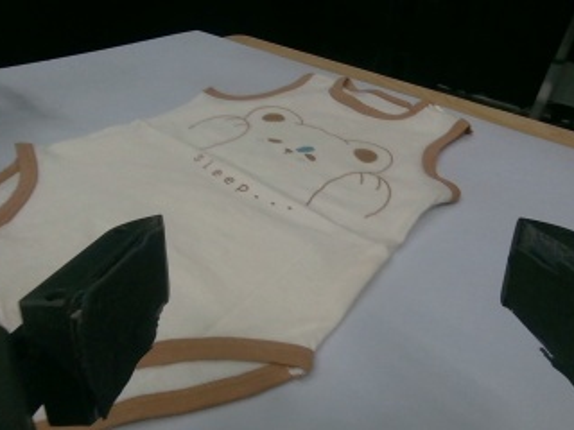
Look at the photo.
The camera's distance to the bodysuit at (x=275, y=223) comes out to 26.5cm.
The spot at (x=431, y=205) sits 28.2cm from the camera.
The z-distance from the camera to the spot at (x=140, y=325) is 7.3cm.
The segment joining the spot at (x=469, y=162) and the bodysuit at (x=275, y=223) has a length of 19.1cm.
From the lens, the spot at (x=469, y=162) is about 33.9cm away.
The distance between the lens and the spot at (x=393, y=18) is 150.9cm.
